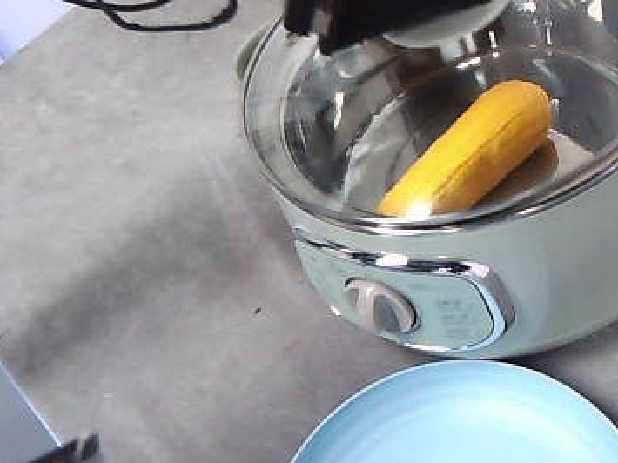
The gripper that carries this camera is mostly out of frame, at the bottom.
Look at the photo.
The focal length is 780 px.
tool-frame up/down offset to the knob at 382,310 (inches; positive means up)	-2.9
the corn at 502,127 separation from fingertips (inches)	13.3
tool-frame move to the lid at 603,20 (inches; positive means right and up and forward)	4.9, 2.4, 14.1
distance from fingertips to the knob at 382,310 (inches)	10.2
